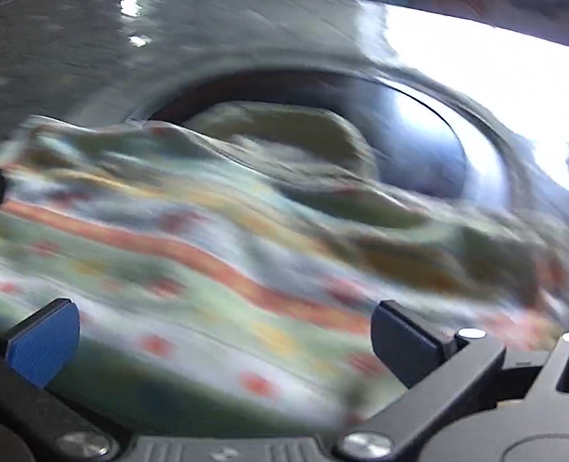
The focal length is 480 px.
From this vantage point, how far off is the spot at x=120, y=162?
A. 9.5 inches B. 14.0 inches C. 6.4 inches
A. 9.5 inches
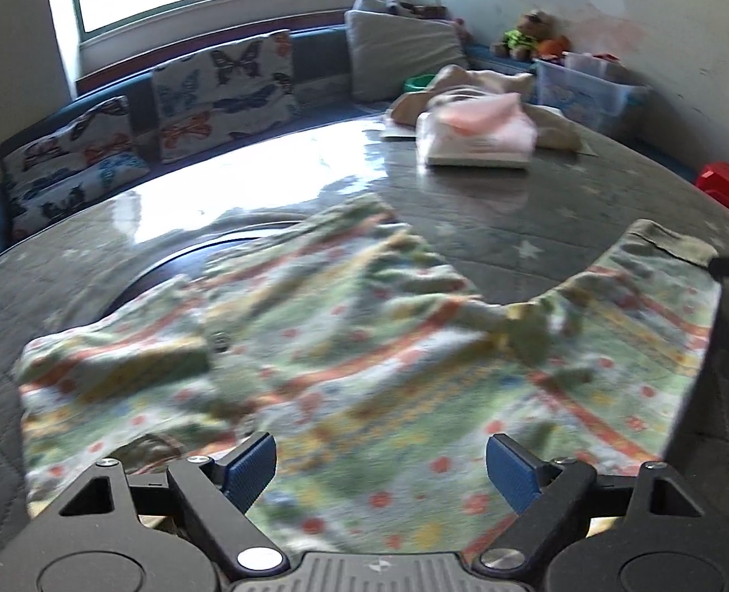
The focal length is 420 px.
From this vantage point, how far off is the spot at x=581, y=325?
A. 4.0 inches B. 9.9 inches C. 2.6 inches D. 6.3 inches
B. 9.9 inches
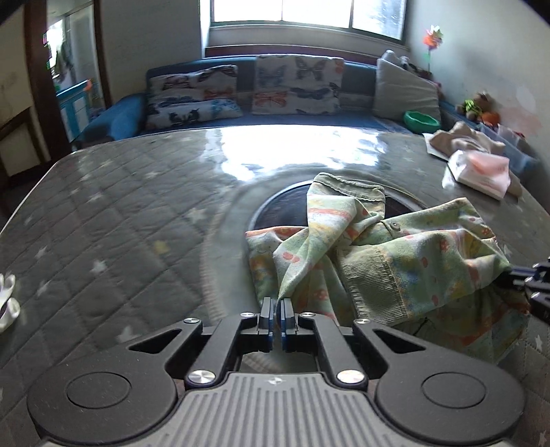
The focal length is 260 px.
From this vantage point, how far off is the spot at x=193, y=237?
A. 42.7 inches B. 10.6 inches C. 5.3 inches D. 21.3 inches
B. 10.6 inches
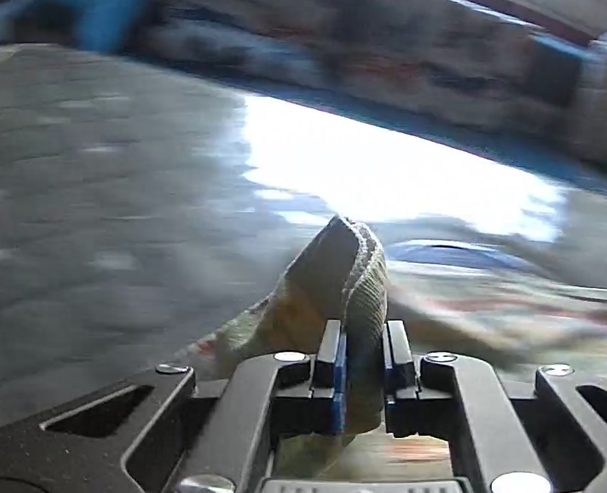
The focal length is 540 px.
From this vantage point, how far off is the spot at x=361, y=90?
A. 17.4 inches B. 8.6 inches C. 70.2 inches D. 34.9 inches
C. 70.2 inches
